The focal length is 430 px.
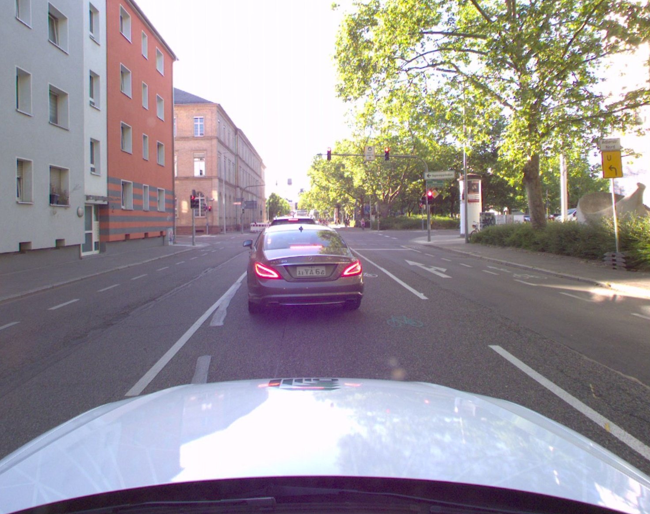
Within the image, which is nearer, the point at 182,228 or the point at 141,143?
the point at 141,143

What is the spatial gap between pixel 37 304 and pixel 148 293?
6.87 feet

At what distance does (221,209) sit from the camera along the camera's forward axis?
46643 mm

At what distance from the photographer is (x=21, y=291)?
946cm

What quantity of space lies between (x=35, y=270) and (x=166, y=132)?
50.2 feet

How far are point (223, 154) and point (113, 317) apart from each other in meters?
39.5

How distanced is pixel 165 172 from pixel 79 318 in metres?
20.3

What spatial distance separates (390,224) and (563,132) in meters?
32.3

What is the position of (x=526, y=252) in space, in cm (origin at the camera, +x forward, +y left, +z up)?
(1711, -763, 23)

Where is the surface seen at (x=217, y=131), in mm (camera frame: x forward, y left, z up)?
(43676, 11568, 13187)

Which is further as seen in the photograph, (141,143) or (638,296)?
(141,143)

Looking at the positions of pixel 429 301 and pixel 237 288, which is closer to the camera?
pixel 429 301

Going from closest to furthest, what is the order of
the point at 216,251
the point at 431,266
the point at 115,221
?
the point at 431,266
the point at 115,221
the point at 216,251

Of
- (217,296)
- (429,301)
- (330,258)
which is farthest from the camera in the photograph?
(217,296)

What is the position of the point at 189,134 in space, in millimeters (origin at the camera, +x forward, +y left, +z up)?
(43260, 14437, 12733)

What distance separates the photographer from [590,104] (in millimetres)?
17908

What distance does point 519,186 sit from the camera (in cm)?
2138

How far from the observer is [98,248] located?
18.1m

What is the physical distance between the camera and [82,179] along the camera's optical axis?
15.8m

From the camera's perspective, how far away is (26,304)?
27.3ft

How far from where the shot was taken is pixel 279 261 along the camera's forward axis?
6243mm

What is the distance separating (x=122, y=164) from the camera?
63.3ft

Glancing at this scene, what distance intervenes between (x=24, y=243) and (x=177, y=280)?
5.75 m
